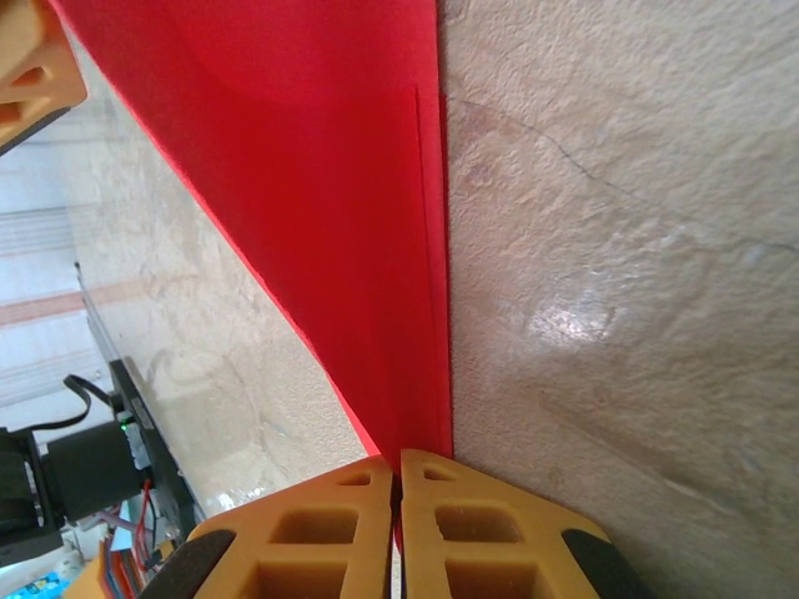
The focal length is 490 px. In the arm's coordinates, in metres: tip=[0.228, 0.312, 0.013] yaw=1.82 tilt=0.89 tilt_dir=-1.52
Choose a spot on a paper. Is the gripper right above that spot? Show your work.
Paper: at (337, 225)
Where the gripper would land: (417, 464)
Gap right in the picture ~ -0.008 m
Gap up in the picture ~ 0.047 m
Picture right, in the arm's axes = (cos(yaw), sin(yaw)) = (cos(1.82), sin(1.82)) = (-0.247, 0.969)
Picture up, in the arm's axes = (-sin(yaw), cos(yaw)) = (-0.969, -0.247)
Move = gap right * picture right + gap up * picture up = -0.008 * (-0.247, 0.969) + 0.047 * (-0.969, -0.247) = (-0.044, -0.019) m
Goal = tip + move = (0.228, 0.312) + (-0.044, -0.019) = (0.184, 0.293) m
Distance to move = sqrt((-0.044)**2 + (-0.019)**2) = 0.048 m
Lined up (within 0.02 m)? 0.048 >= 0.02, so no
